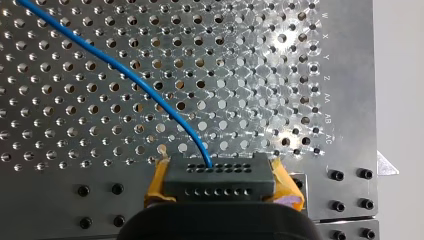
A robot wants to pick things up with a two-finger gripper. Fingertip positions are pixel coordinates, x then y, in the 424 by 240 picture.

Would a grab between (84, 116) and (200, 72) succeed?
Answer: Yes

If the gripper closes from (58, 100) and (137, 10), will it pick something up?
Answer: Yes

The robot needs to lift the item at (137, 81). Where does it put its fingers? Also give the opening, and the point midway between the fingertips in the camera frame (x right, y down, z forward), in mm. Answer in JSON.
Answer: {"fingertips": [[94, 88], [129, 38]], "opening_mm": 25, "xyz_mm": [-42, -27, 126]}

